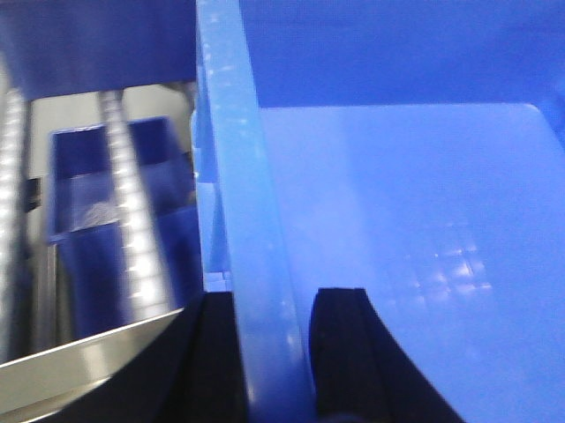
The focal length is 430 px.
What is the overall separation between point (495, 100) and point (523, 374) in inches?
9.08

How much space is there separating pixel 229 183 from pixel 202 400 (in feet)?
0.177

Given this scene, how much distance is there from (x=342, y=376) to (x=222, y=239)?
0.129 m

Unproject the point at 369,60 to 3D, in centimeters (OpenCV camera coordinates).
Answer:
(7.1, -9.6, 31.8)

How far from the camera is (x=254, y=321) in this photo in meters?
0.094

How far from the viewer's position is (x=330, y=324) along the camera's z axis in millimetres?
93

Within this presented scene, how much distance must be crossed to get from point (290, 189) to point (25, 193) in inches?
15.79

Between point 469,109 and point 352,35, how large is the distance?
14.9 centimetres

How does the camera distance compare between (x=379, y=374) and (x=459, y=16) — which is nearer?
(x=379, y=374)

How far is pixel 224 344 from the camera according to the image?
0.092 m

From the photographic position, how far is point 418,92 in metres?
0.360

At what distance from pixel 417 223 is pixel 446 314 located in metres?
0.066

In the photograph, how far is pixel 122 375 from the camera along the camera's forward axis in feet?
0.254

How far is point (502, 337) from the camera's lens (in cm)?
29.0

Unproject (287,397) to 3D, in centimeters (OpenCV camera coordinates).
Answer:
(0.3, 4.0, 8.6)

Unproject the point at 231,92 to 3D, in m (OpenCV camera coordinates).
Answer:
(-0.012, -0.030, 0.131)

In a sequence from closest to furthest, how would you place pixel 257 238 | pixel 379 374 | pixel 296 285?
pixel 379 374 < pixel 257 238 < pixel 296 285

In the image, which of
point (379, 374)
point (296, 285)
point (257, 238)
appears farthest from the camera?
point (296, 285)

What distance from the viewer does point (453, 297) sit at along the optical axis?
0.980 ft

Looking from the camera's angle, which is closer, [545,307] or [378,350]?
[378,350]

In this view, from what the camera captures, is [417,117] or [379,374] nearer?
[379,374]

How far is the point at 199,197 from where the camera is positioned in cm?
25.3

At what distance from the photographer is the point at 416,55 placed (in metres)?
0.327
